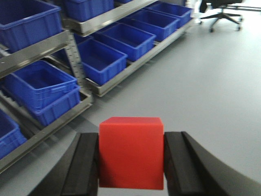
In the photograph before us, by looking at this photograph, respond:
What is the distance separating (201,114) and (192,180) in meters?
1.544

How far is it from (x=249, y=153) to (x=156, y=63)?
1306 millimetres

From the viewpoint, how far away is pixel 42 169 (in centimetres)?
133.6

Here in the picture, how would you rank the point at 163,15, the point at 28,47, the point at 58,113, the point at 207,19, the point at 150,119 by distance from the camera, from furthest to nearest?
1. the point at 207,19
2. the point at 163,15
3. the point at 58,113
4. the point at 28,47
5. the point at 150,119

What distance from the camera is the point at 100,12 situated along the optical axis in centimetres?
152.3

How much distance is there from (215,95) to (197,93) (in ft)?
0.485

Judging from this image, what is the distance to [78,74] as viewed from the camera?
5.502ft

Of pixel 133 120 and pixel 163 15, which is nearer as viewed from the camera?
pixel 133 120

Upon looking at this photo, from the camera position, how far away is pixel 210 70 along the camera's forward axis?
2.001 meters

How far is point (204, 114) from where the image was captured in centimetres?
153.1

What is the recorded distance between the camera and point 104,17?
1.561m

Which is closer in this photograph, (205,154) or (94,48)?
(205,154)

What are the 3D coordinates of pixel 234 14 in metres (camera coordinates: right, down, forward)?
(1.450, -1.078, 2.851)

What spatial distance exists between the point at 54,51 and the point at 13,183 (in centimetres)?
87.8

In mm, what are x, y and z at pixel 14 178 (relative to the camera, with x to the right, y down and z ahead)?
(-752, 562, 1309)

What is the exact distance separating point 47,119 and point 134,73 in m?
1.043

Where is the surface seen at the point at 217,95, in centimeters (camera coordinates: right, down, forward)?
(72.4, 3.3, 168.5)

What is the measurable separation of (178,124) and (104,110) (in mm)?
632

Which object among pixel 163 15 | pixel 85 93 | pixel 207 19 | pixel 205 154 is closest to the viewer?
pixel 205 154

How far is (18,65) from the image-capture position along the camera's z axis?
1173 mm

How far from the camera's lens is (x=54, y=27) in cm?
128.1

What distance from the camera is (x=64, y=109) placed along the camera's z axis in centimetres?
150.3

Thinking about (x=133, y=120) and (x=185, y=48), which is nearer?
(x=133, y=120)
